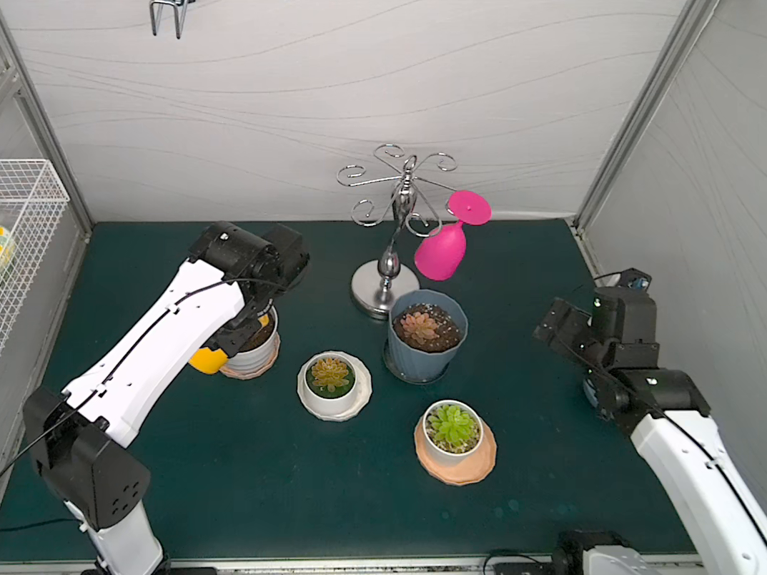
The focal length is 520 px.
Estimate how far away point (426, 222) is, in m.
0.84
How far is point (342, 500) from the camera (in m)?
0.84
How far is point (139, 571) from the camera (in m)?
0.62
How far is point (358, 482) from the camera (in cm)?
86.5
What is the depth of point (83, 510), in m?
0.46
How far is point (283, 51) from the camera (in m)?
0.96
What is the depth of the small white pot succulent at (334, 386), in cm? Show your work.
Opposite edges: (334, 351), (334, 421)
Physical size ~ 12.1 cm
Size in the image = 421 - 351 = 70 px
Depth = focal length * physical size / size in the image = 520 * 12.1 / 70 = 89.9 cm
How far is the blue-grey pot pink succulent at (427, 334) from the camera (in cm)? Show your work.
Opposite edges: (427, 288), (427, 381)
Physical size ~ 16.9 cm
Size in the image = 381 - 288 = 93 px
Depth = focal length * physical size / size in the image = 520 * 16.9 / 93 = 94.5 cm
